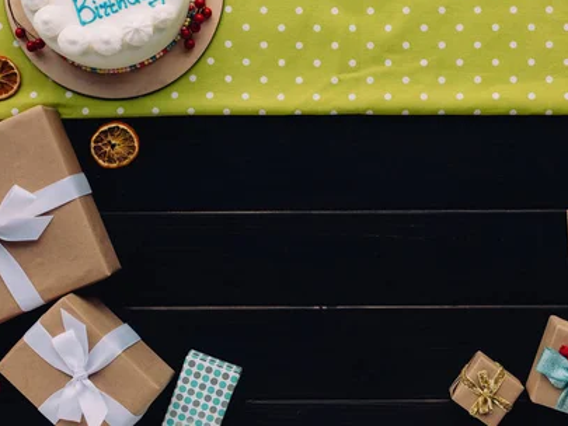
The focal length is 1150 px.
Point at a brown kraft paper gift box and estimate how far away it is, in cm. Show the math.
Location: (111, 380)
Endpoints: (10, 351), (173, 374)
Apparent size = √((173 - 10)² + (374 - 351)²) = 165 px
Real size ≈ 16.3 cm
Depth = focal length × real size / apparent size = 1150 × 16.3 / 165 = 113.6 cm
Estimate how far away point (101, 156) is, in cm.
120.3
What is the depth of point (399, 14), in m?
1.208
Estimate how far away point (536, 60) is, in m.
1.208
